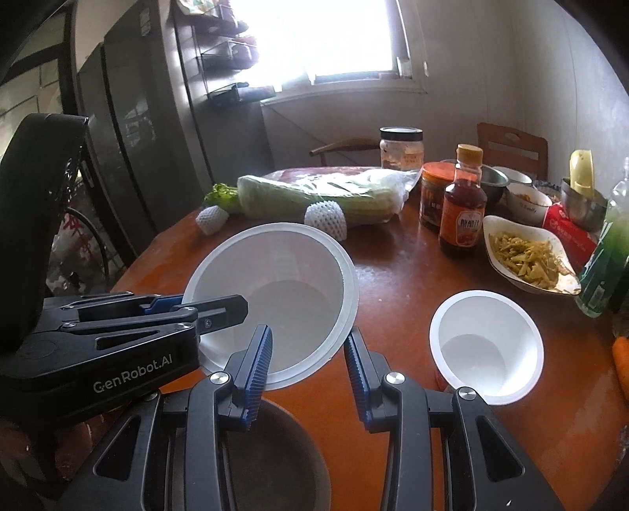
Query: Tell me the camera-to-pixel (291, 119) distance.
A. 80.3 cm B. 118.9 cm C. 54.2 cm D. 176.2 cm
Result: B.
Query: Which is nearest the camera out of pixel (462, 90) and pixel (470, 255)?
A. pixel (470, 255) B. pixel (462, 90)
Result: A.
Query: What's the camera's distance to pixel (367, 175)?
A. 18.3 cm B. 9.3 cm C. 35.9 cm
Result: C.
